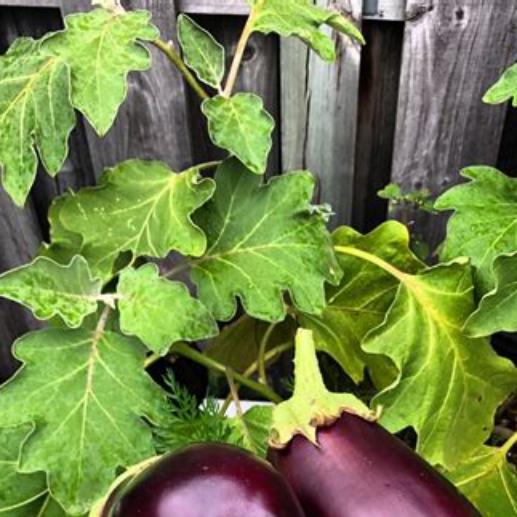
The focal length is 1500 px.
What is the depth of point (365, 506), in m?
0.700
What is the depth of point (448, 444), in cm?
91.2
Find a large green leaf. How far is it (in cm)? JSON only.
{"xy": [439, 365], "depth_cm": 90.7}
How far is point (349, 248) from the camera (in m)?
0.943
